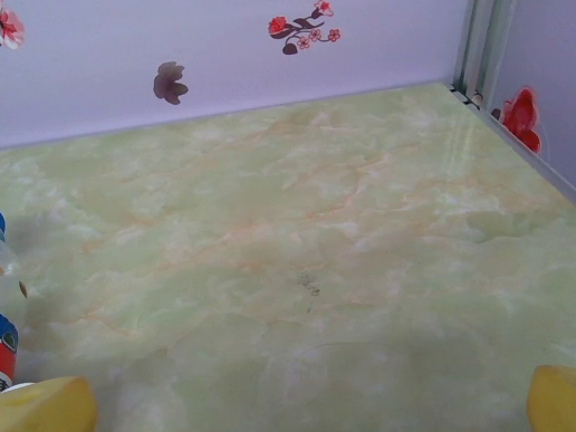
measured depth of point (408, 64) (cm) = 45.5
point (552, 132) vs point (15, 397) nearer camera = point (15, 397)
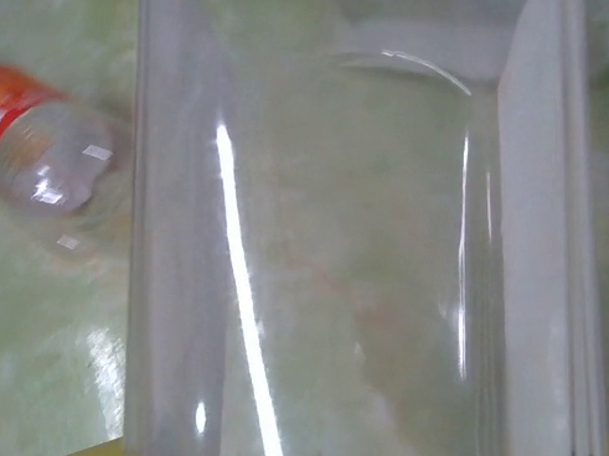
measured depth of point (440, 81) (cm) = 24.8
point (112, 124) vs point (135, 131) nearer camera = point (112, 124)
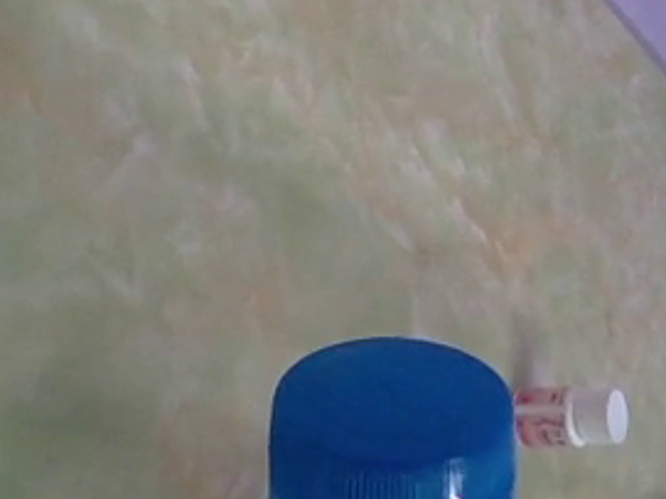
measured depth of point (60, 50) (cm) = 28.2
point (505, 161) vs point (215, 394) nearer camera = point (215, 394)
